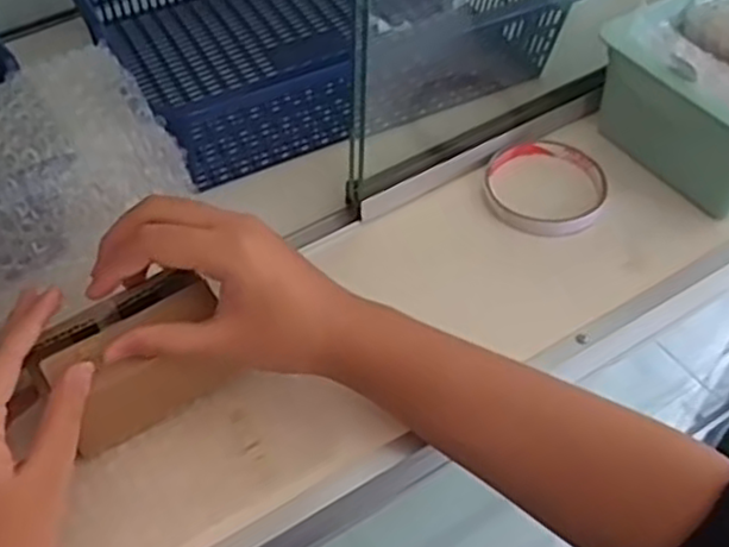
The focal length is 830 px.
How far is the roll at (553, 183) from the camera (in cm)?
57.0
